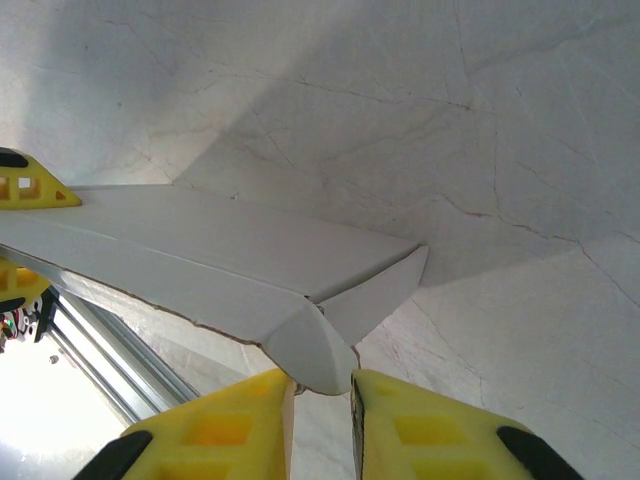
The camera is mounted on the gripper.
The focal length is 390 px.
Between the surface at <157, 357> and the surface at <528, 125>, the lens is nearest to the surface at <528, 125>.
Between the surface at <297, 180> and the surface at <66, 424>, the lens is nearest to the surface at <297, 180>.
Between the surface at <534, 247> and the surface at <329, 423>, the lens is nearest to the surface at <534, 247>.
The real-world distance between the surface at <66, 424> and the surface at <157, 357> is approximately 7.7 inches.
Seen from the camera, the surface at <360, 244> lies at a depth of 7.4 inches.
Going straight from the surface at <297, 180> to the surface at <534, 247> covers 5.5 inches.
